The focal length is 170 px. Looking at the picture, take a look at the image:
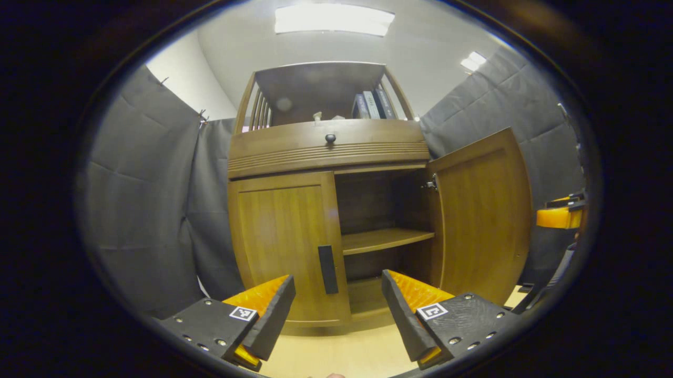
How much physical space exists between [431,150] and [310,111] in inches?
14.44

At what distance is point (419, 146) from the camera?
0.195 meters

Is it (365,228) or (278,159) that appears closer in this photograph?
(278,159)

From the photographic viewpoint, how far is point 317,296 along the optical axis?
164 mm

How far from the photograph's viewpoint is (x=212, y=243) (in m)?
0.348

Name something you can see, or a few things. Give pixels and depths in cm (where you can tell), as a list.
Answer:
- brown wooden shoe cabinet (326, 152): 18.3 cm
- black bar handle (327, 269): 16.6 cm
- shelf (386, 239)

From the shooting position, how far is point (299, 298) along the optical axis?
16.1 centimetres

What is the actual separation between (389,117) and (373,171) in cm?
14.3

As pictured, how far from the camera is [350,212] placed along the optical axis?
12.90 inches

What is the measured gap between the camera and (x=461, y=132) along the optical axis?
419mm

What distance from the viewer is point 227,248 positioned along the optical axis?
14.21 inches

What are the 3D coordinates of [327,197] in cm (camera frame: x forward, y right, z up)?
(17.8, -0.8, -0.8)

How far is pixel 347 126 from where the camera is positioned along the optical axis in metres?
0.192

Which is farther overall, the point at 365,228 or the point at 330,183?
the point at 365,228

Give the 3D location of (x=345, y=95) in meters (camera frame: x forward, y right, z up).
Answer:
(0.355, 0.026, 0.269)

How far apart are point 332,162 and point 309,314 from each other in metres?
0.219

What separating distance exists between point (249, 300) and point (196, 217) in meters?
0.427
